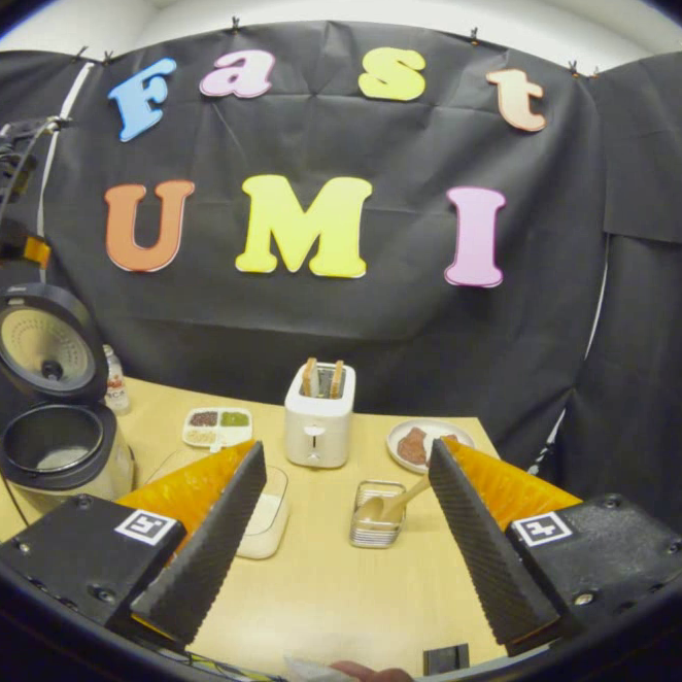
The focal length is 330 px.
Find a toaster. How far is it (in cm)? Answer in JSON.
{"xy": [319, 414], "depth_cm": 56.7}
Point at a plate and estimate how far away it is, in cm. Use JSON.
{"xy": [433, 432], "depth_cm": 73.2}
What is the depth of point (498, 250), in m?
0.83
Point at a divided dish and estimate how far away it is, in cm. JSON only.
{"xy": [216, 423], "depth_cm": 70.8}
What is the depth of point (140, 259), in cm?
83.3
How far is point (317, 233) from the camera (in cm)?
85.2
